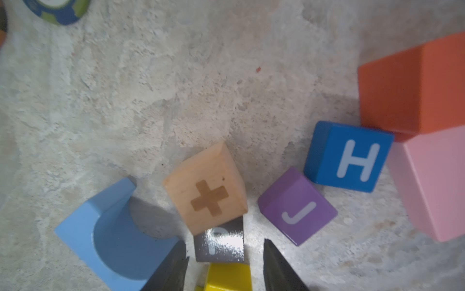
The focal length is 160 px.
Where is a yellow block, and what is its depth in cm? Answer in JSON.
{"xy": [228, 277], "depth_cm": 10.3}
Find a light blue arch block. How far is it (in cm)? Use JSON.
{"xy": [133, 261], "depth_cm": 9.3}
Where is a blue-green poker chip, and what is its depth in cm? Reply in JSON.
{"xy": [63, 15], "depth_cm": 8.2}
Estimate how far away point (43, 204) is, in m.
0.113
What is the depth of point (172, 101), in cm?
9.1
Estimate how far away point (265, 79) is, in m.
0.085
